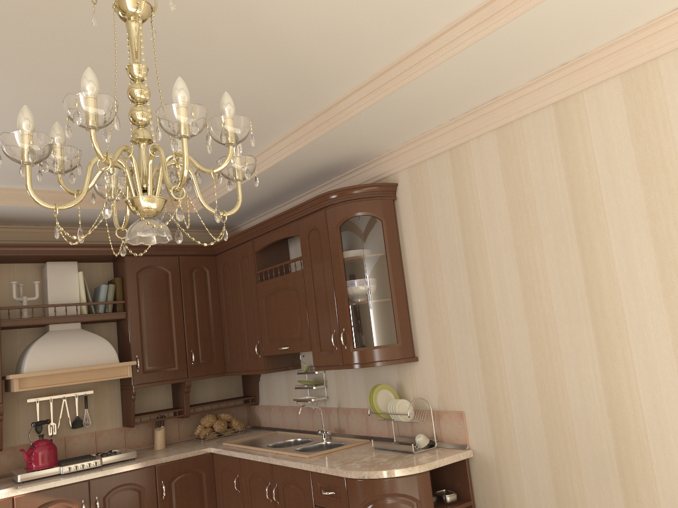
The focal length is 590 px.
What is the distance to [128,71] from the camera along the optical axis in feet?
4.36

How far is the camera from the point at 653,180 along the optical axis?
2.25 meters

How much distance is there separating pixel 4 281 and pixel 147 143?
3.30 metres

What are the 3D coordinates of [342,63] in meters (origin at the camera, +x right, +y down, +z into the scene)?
(0.02, -0.81, 2.48)

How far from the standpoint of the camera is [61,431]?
4.04m

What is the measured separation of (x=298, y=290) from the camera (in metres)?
3.69

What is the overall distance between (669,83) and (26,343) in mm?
4037

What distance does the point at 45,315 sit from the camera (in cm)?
406

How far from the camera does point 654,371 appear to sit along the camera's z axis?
2.26 metres

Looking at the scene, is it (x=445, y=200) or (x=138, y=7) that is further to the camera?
(x=445, y=200)

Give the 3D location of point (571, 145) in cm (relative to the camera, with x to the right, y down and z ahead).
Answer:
(100, -47, 253)

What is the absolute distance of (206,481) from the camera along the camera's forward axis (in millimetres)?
3970

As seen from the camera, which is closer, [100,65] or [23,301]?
[100,65]

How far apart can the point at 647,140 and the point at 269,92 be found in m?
1.59

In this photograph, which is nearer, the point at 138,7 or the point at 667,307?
the point at 138,7

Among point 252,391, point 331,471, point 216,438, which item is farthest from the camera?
point 252,391

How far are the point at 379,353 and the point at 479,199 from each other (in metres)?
0.99

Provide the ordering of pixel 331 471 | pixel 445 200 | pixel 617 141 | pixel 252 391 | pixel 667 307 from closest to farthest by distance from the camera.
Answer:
pixel 667 307 < pixel 617 141 < pixel 331 471 < pixel 445 200 < pixel 252 391

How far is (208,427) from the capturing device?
441 cm

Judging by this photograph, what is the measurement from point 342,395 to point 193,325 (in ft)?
4.36

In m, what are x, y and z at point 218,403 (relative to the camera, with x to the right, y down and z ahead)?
(-0.93, 1.15, 4.52)

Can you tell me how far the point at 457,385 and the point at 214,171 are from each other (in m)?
2.16

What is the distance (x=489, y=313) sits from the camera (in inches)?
113
